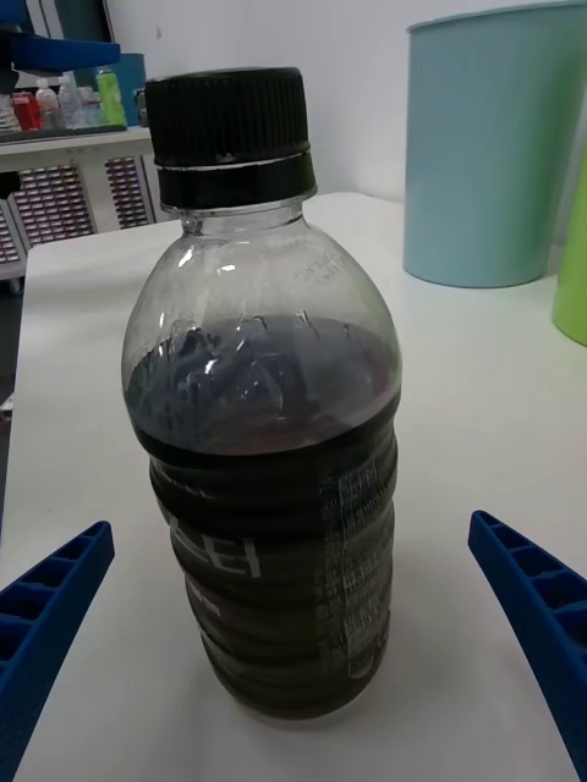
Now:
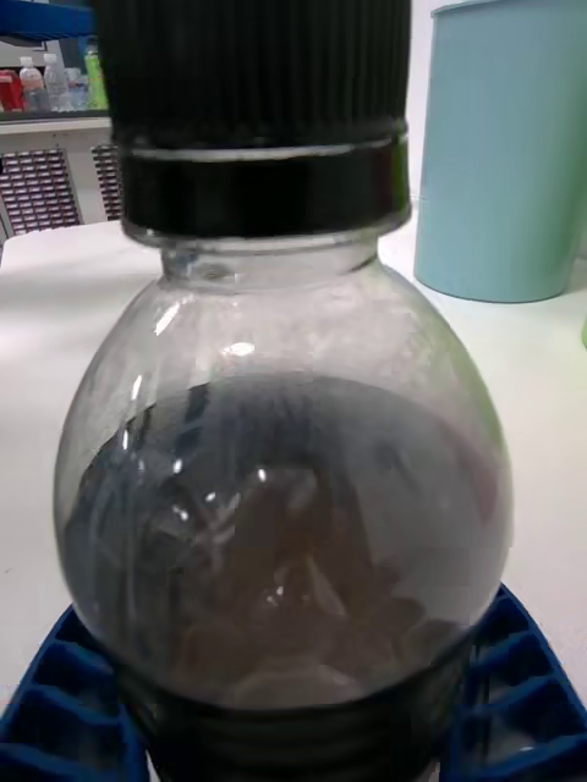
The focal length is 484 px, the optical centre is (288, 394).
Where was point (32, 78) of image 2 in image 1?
[47, 98]
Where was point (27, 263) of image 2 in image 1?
[50, 268]
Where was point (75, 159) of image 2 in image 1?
[88, 173]
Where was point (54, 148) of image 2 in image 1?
[68, 163]
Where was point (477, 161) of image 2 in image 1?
[452, 160]
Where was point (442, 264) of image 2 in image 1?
[427, 255]
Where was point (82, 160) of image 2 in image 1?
[95, 174]
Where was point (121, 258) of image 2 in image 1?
[135, 261]
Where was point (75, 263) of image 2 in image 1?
[93, 267]
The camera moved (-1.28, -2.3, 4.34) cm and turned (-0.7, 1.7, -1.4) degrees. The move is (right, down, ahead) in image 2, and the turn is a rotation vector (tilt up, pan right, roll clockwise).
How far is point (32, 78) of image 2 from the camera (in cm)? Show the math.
Match in image 1: (47, 98)
Lens distortion: too large to triangulate
Depth by eye: about 137.7 cm
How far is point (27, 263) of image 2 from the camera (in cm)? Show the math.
Match in image 1: (50, 268)
Lens distortion: small
Without the rotation = (50, 268) rotated by (0.7, -1.7, 1.4) degrees = (34, 254)
Shift in y = 254 - 263 = -9 px, too small to triangulate
Depth by eye: about 60.3 cm
